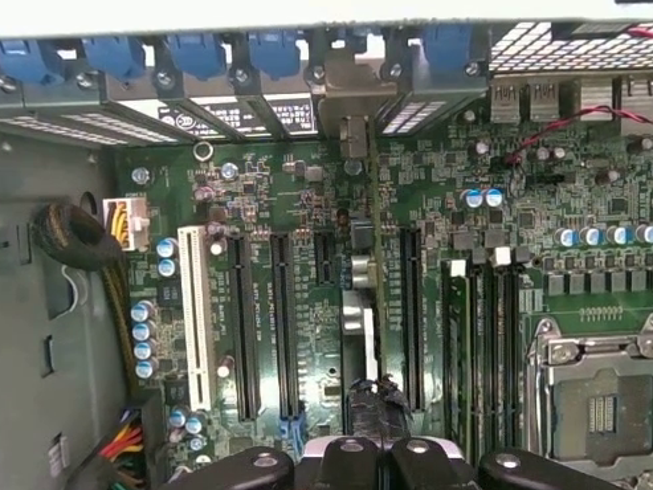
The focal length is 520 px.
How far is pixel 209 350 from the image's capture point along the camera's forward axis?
0.249 metres

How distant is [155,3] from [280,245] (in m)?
0.160

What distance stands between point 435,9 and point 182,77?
72mm

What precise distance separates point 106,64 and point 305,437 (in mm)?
195

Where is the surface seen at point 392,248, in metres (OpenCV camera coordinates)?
(0.032, 0.002, 0.251)

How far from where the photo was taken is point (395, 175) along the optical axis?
0.813 feet

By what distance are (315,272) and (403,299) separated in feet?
0.145

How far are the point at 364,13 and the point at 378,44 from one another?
42 millimetres

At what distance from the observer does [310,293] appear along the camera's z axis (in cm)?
25.3

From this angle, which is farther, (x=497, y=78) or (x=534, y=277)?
(x=534, y=277)

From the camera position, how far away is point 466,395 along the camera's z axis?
0.829ft

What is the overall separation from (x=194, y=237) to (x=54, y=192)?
0.059 meters

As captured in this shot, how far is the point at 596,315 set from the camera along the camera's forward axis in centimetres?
25.2

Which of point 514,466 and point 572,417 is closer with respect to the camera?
point 514,466

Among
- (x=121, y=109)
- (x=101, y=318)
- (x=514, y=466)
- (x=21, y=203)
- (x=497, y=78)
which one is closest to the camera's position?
(x=514, y=466)

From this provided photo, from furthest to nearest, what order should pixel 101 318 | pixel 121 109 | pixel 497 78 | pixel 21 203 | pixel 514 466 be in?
1. pixel 101 318
2. pixel 497 78
3. pixel 21 203
4. pixel 121 109
5. pixel 514 466

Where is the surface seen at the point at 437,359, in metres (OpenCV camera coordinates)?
(0.055, 0.056, 0.254)

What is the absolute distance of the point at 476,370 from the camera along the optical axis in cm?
25.3

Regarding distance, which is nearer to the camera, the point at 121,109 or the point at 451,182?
the point at 121,109

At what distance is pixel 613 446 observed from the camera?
25.6 centimetres

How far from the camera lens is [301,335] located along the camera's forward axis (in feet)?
0.837

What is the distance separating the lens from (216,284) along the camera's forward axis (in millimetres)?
253

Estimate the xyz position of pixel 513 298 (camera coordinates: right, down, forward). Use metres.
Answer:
(0.091, 0.026, 0.250)
